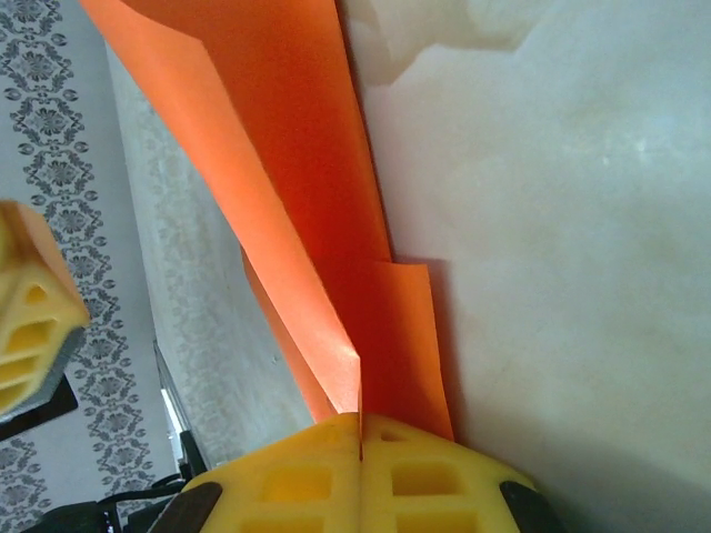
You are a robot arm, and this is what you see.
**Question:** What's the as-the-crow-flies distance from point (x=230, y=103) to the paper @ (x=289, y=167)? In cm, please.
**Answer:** 1.6 cm

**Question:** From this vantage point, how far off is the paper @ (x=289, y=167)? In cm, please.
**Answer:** 8.3 cm

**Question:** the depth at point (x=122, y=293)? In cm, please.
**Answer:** 58.5 cm

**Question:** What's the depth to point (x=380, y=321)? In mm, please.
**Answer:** 84 mm

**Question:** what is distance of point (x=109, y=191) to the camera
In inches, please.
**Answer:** 21.6 in

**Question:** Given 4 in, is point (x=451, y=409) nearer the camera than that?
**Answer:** yes

